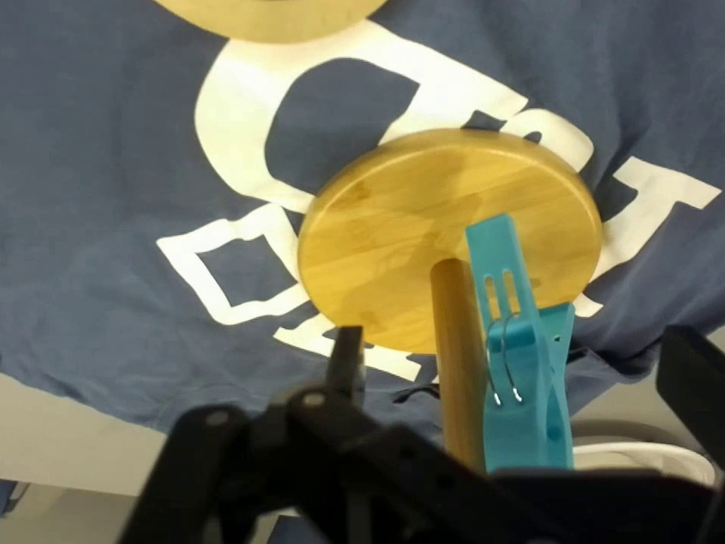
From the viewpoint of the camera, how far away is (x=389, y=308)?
12.65 inches

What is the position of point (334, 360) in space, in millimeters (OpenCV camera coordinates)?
(-7, 22, 136)

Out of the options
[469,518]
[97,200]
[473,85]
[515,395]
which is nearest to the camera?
[469,518]

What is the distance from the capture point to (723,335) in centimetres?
36.0

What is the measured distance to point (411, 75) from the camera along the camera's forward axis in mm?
230

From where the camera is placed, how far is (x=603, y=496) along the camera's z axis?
0.088m

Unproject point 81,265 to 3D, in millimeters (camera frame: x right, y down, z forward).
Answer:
(-155, -4, 319)

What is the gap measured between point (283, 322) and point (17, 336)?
0.550 ft

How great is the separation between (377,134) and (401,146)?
1.3cm

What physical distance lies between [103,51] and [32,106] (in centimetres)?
4.7

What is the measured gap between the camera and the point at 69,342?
0.371 m

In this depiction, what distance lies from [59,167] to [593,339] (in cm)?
32.0

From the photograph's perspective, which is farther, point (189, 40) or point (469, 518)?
point (189, 40)

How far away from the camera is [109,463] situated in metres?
0.514

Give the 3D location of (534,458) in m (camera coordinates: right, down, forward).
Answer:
(0.063, 0.069, 0.200)

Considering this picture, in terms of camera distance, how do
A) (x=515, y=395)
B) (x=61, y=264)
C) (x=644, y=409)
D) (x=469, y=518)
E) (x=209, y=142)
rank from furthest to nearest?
(x=644, y=409) → (x=61, y=264) → (x=209, y=142) → (x=515, y=395) → (x=469, y=518)

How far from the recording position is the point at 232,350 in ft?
1.241

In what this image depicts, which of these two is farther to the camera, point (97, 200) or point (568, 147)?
point (97, 200)

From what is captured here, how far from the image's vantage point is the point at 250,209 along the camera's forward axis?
0.937 ft

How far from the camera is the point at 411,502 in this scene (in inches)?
3.21

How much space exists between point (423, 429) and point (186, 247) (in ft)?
0.798

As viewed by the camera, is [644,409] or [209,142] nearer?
[209,142]

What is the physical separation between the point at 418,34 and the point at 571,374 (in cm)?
23.9
